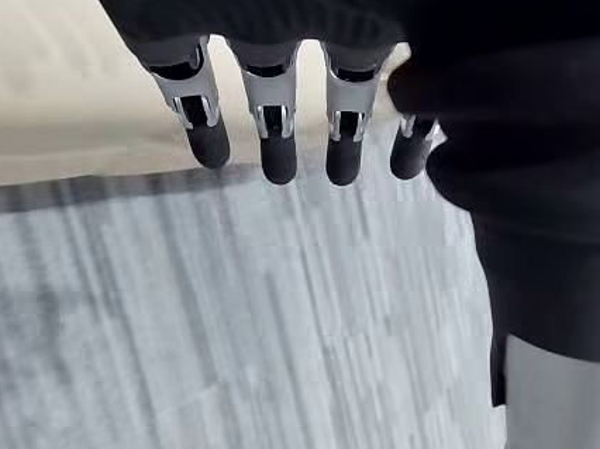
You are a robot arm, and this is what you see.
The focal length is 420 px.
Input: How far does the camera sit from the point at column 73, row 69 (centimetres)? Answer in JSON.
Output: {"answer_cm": 25.8}
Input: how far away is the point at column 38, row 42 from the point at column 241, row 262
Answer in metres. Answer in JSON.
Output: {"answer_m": 0.649}
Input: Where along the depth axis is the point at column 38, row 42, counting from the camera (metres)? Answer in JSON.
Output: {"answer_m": 0.239}
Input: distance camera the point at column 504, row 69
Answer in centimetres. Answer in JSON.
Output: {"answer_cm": 4.7}
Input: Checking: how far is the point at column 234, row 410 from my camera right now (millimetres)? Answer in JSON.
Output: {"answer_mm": 831}
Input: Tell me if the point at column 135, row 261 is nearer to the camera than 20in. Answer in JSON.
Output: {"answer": false}
